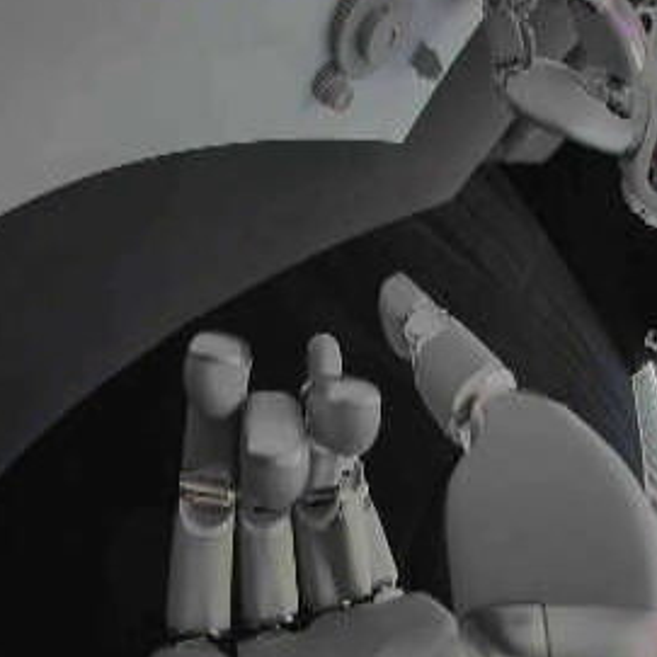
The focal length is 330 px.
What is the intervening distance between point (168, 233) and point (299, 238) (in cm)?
17.3

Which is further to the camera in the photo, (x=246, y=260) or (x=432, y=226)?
(x=432, y=226)

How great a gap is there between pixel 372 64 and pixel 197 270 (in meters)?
0.172

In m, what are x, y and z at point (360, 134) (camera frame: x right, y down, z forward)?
(0.023, -0.140, 0.280)

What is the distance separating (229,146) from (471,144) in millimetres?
518

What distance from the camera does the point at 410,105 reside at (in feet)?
0.981

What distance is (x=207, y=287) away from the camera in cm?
28.4

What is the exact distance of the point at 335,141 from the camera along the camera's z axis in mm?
279

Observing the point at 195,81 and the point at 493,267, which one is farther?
the point at 493,267

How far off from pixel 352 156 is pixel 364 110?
0.195 ft

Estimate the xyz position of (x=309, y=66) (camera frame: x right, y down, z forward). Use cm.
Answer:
(-1.7, -12.8, 18.3)

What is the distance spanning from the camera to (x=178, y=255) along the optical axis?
0.743 feet

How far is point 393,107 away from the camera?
0.282 meters

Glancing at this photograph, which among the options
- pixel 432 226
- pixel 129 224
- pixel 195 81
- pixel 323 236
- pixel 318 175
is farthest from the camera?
pixel 432 226

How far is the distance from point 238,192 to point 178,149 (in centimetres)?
7.6

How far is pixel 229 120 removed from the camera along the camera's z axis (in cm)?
17.4

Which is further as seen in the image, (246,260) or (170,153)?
(246,260)

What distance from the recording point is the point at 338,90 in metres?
0.192

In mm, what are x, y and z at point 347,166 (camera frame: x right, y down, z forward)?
(15, -133, 325)

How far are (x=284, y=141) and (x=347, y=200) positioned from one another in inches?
6.24

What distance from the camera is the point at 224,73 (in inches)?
5.86

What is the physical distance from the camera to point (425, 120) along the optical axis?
0.361 metres

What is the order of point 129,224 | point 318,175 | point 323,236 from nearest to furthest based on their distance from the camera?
point 129,224
point 318,175
point 323,236
